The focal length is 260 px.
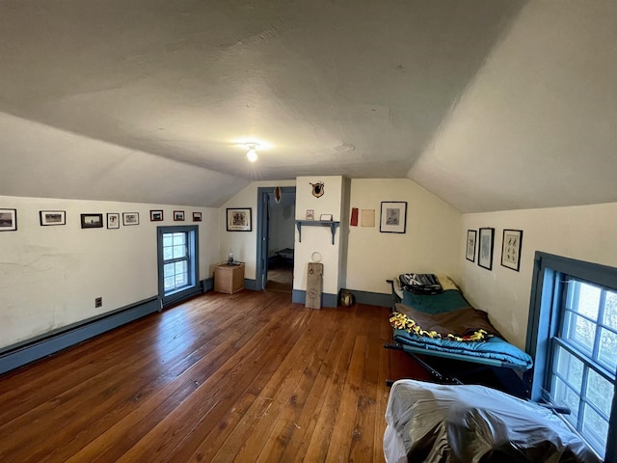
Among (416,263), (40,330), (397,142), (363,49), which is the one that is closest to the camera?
(363,49)

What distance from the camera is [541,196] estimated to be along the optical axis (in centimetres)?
176

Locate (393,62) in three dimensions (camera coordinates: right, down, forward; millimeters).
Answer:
(364, -722, 1090)

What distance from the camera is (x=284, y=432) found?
6.05 ft

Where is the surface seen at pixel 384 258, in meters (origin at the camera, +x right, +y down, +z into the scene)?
(1.31, 0.48, 4.43)

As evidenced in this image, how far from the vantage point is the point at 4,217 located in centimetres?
239

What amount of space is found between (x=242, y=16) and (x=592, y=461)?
2.00 metres

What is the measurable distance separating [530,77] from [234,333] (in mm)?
3538

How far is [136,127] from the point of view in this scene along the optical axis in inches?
79.0

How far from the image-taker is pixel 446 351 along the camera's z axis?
2.20m

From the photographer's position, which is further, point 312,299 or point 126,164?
point 312,299

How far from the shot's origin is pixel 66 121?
1852mm

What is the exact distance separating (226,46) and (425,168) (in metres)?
2.57

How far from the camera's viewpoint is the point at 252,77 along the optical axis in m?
1.25

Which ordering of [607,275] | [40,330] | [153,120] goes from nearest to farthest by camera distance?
[607,275] → [153,120] → [40,330]

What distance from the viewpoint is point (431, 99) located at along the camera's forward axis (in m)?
1.40

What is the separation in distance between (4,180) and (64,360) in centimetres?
183

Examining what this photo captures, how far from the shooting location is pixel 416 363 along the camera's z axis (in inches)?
109

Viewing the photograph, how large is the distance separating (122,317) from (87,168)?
2.05 m

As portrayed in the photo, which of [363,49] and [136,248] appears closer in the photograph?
[363,49]

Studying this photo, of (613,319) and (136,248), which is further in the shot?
(136,248)

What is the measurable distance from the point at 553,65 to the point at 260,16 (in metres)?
1.00

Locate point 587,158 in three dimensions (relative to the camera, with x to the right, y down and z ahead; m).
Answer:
(1.24, -0.32, 1.14)
